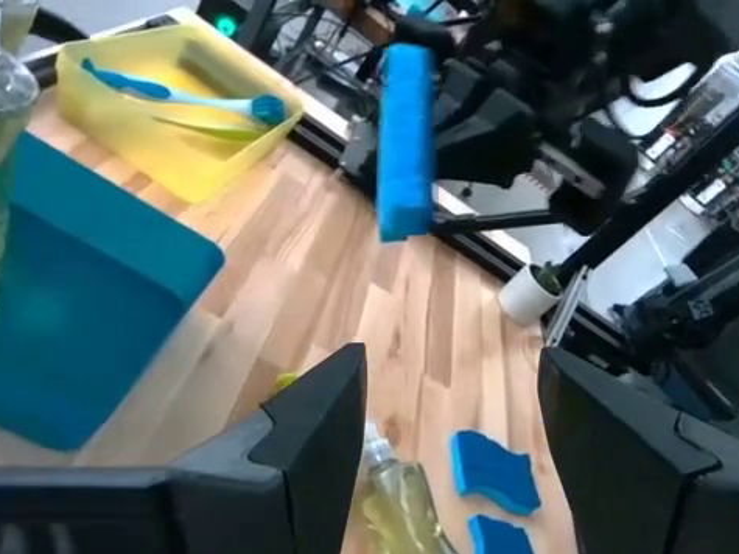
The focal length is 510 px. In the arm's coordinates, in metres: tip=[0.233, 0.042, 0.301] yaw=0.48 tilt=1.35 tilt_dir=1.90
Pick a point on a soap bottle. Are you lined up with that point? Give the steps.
Soap bottle: at (399, 506)
Spot straight below the gripper: below the picture
Gap right in the picture ≈ 0.137 m
Gap up in the picture ≈ 0.144 m
Picture right, in the arm's axes = (cos(yaw), sin(yaw)) = (cos(0.48), sin(0.48)) = (0.887, 0.462)
Picture up, in the arm's axes = (-sin(yaw), cos(yaw)) = (-0.462, 0.887)
Move = gap right × picture right + gap up × picture up = 0.137 × (0.887, 0.462) + 0.144 × (-0.462, 0.887) = (0.055, 0.191) m
New position = tip + move = (0.233, 0.042) + (0.055, 0.191) = (0.288, 0.233) m
Length of the move = √(0.055² + 0.191²) = 0.199 m
Lined up (within 0.02 m)? 0.199 ≥ 0.02, so no
